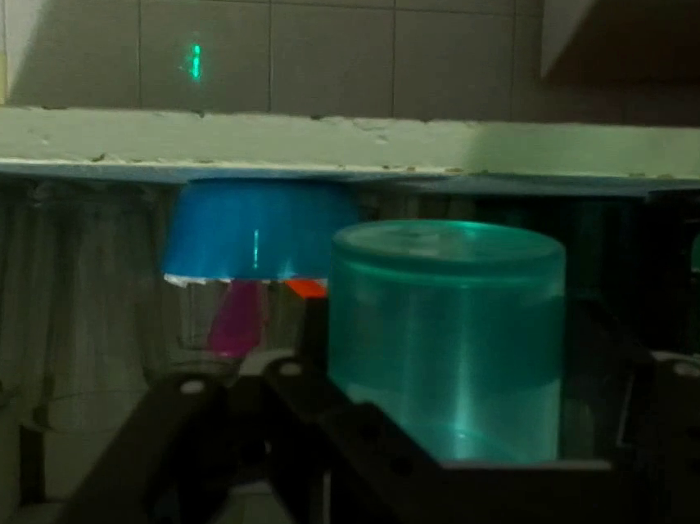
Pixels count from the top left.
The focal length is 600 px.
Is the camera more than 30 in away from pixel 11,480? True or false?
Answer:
False.
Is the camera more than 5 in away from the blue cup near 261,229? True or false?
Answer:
True.
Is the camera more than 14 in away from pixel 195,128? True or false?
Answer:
False.
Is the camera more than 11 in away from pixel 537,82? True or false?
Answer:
True.
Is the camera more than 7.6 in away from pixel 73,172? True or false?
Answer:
True.
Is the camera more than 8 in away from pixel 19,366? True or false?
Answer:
True.
